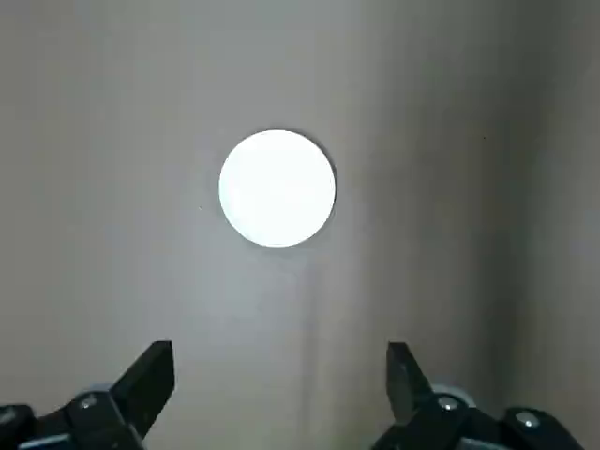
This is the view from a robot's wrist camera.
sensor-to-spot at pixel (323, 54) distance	56.4 cm.
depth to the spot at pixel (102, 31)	56.9 cm.
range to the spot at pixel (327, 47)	56.2 cm.
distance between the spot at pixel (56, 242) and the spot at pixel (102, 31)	35.6 cm.
